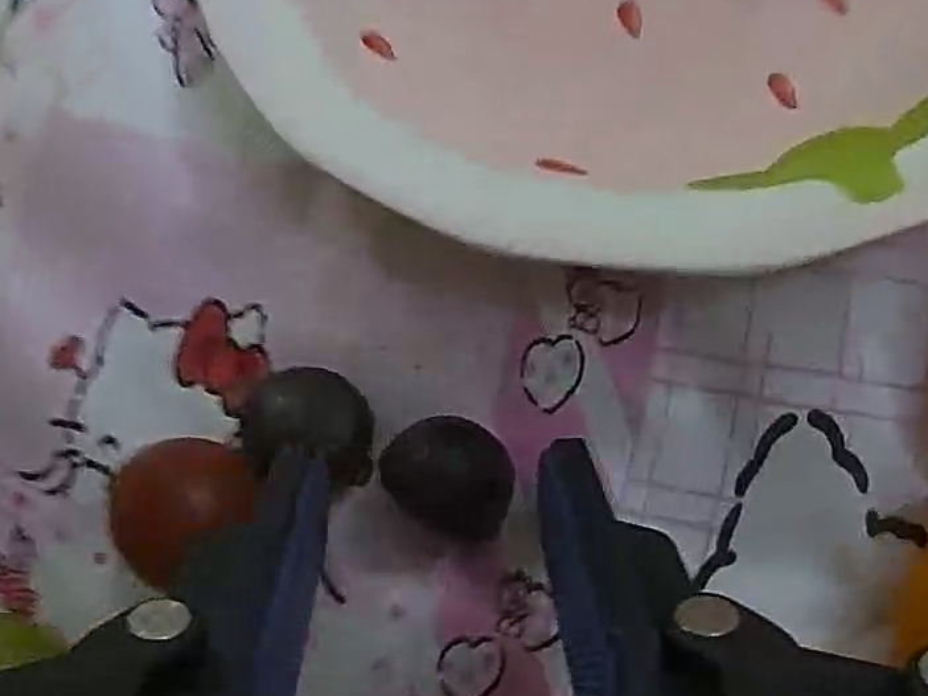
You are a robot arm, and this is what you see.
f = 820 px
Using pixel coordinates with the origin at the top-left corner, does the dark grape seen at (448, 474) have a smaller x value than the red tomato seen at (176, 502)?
No
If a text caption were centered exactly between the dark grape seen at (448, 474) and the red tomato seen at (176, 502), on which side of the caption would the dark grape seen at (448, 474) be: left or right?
Right
